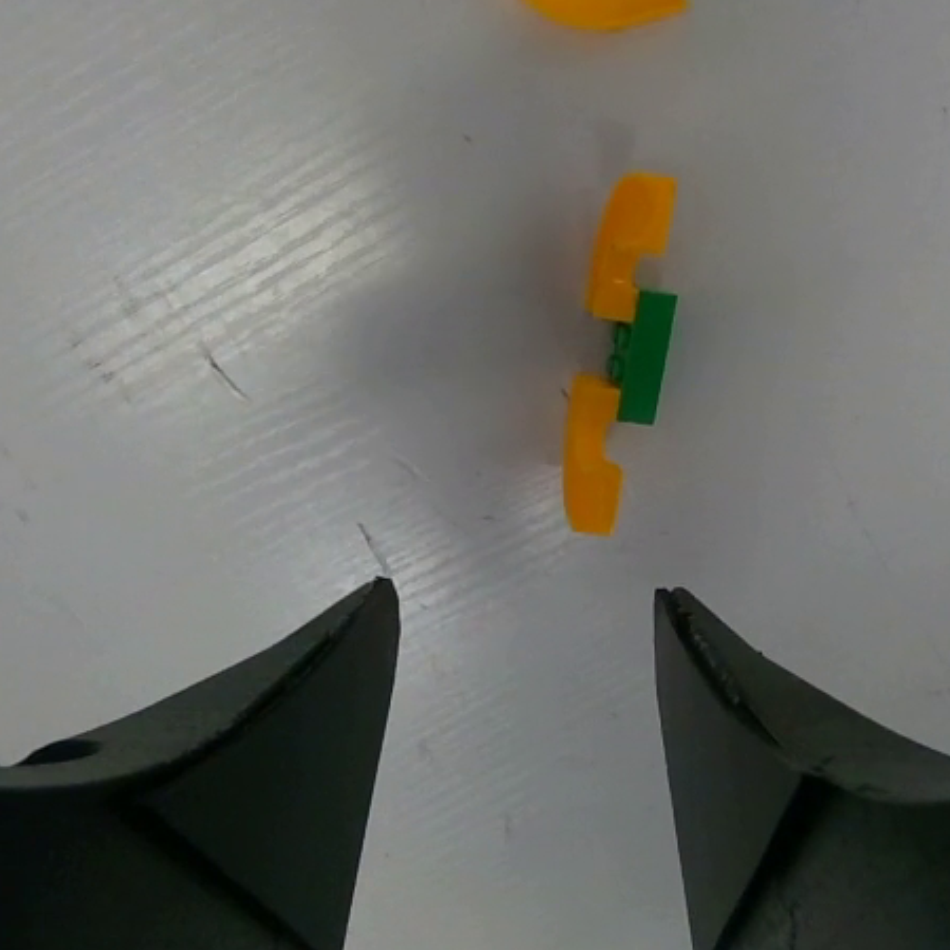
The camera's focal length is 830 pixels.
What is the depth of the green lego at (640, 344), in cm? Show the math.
True span: about 3.1 cm
Edge pixels: (626, 420), (650, 291)
Apparent span = sqrt((650 - 626)^2 + (420 - 291)^2) = 131 px
Distance from the camera = focal length * true span / apparent span = 830 * 3.1 / 131 = 19.6 cm
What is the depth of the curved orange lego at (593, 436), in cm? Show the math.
True span: about 3.9 cm
Edge pixels: (593, 376), (593, 533)
Apparent span = 533 - 376 = 157 px
Distance from the camera = focal length * true span / apparent span = 830 * 3.9 / 157 = 20.6 cm
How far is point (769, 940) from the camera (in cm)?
7.3
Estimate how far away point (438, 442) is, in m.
0.213
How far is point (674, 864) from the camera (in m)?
0.270
